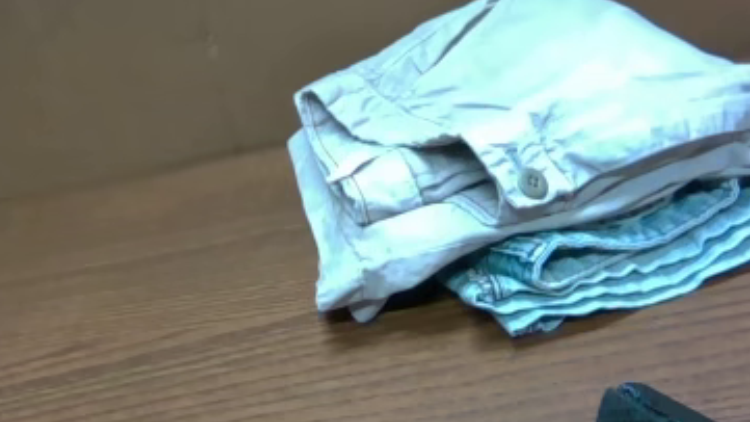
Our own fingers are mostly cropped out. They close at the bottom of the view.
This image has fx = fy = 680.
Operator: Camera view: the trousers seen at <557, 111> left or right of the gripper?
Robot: Right
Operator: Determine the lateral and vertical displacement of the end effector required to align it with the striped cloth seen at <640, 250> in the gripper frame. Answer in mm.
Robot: 189 mm right / 113 mm down
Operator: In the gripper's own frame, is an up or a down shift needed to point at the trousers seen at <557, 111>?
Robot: Down
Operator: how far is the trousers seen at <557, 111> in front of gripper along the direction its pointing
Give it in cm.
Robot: 27.2 cm
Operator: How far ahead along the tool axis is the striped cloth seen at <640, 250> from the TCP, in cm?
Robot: 23.2 cm
